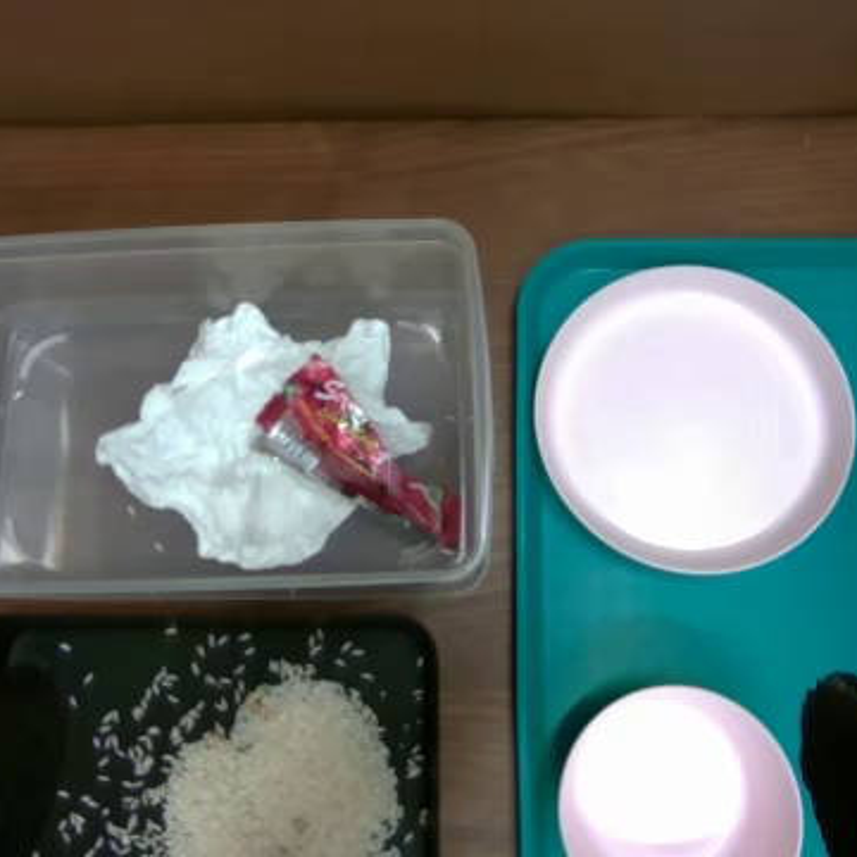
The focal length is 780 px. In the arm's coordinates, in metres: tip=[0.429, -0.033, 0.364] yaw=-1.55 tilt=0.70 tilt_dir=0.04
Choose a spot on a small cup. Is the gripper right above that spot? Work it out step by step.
Small cup: pixel (682, 789)
Spot straight below the gripper: (445, 639)
Offset right in the image ≈ 0.130 m
Offset up in the image ≈ -0.078 m
Image right, in the arm's axes = (cos(yaw), sin(yaw)) = (cos(-1.55), sin(-1.55)) = (0.021, -1.000)
Image up, in the arm's axes = (-sin(yaw), cos(yaw)) = (1.000, 0.021)
Move = offset right × image right + offset up × image up = 0.130 × (0.021, -1.000) + (-0.078) × (1.000, 0.021) = (-0.075, -0.132) m
New position = tip + move = (0.429, -0.033) + (-0.075, -0.132) = (0.354, -0.165) m
Length of the move = √((-0.075)² + (-0.132)²) = 0.152 m
Lined up (within 0.02 m)? 0.152 ≥ 0.02, so no
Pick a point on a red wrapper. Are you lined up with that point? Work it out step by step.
Red wrapper: pixel (322, 439)
Spot straight below the gripper: (445, 639)
Offset right in the image ≈ -0.069 m
Offset up in the image ≈ 0.106 m
Image right, in the arm's axes = (cos(yaw), sin(yaw)) = (cos(-1.55), sin(-1.55)) = (0.021, -1.000)
Image up, in the arm's axes = (-sin(yaw), cos(yaw)) = (1.000, 0.021)
Move = offset right × image right + offset up × image up = -0.069 × (0.021, -1.000) + 0.106 × (1.000, 0.021) = (0.105, 0.071) m
New position = tip + move = (0.429, -0.033) + (0.105, 0.071) = (0.534, 0.038) m
Length of the move = √(0.105² + 0.071²) = 0.127 m
Lined up (within 0.02 m)? 0.127 ≥ 0.02, so no
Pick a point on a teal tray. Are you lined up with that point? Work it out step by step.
Teal tray: pixel (846, 608)
Spot straight below the gripper: (445, 639)
Offset right in the image ≈ 0.232 m
Offset up in the image ≈ 0.019 m
Image right, in the arm's axes = (cos(yaw), sin(yaw)) = (cos(-1.55), sin(-1.55)) = (0.021, -1.000)
Image up, in the arm's axes = (-sin(yaw), cos(yaw)) = (1.000, 0.021)
Move = offset right × image right + offset up × image up = 0.232 × (0.021, -1.000) + 0.019 × (1.000, 0.021) = (0.024, -0.232) m
New position = tip + move = (0.429, -0.033) + (0.024, -0.232) = (0.453, -0.265) m
Length of the move = √(0.024² + (-0.232)²) = 0.233 m
Lined up (within 0.02 m)? 0.233 ≥ 0.02, so no
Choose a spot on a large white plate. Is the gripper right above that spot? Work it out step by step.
Large white plate: pixel (691, 389)
Spot straight below the gripper: (445, 639)
Offset right in the image ≈ 0.150 m
Offset up in the image ≈ 0.151 m
Image right, in the arm's axes = (cos(yaw), sin(yaw)) = (cos(-1.55), sin(-1.55)) = (0.021, -1.000)
Image up, in the arm's axes = (-sin(yaw), cos(yaw)) = (1.000, 0.021)
Move = offset right × image right + offset up × image up = 0.150 × (0.021, -1.000) + 0.151 × (1.000, 0.021) = (0.154, -0.147) m
New position = tip + move = (0.429, -0.033) + (0.154, -0.147) = (0.583, -0.180) m
Length of the move = √(0.154² + (-0.147)²) = 0.213 m
Lined up (within 0.02 m)? 0.213 ≥ 0.02, so no
